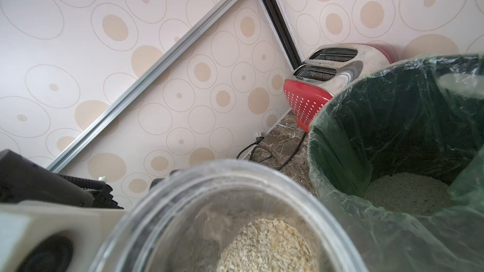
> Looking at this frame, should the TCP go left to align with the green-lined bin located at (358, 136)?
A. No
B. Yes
A.
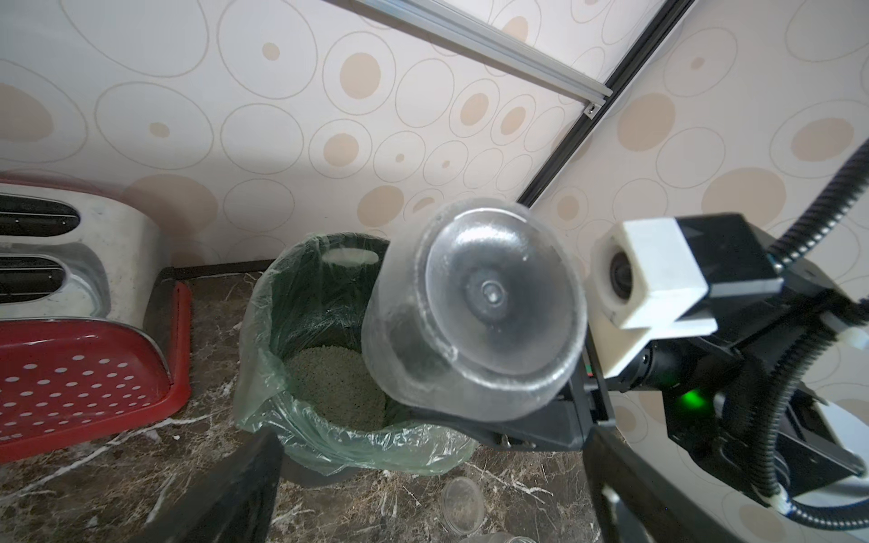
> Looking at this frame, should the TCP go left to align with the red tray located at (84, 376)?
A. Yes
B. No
A.
